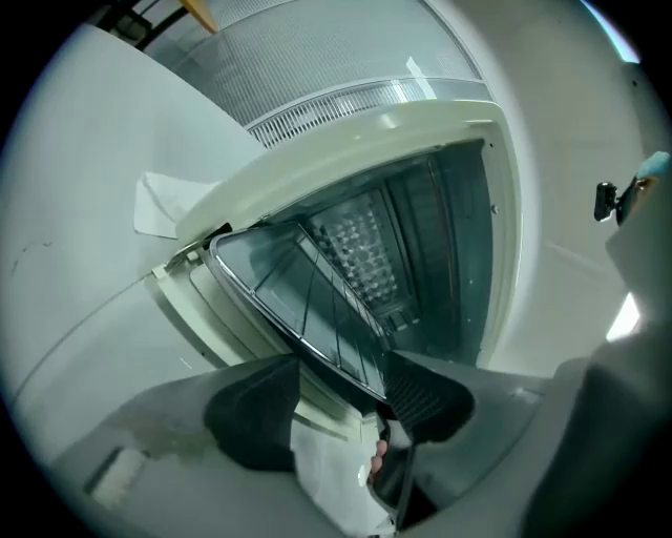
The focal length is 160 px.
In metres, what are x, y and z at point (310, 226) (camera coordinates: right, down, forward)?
(-0.058, -0.096, 0.311)

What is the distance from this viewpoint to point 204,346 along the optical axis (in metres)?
0.084

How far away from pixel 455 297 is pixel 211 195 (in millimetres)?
282

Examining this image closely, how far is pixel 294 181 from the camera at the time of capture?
0.243 feet

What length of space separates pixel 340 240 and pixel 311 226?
0.068m

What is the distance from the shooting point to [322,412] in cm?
14.2

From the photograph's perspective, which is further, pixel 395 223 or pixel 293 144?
pixel 395 223

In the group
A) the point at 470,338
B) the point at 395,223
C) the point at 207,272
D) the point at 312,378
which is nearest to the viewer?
the point at 207,272

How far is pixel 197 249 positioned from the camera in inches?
3.24

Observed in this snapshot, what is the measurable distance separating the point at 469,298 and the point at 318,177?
219mm

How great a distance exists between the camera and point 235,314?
9.7 cm

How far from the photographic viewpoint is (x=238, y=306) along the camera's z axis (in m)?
0.101

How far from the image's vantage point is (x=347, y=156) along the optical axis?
0.071m

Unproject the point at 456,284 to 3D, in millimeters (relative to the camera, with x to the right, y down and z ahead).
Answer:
(160, 15, 186)

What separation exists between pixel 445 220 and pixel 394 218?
15.0 centimetres

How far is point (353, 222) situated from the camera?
31.7 centimetres

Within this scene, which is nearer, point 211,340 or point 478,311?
point 211,340
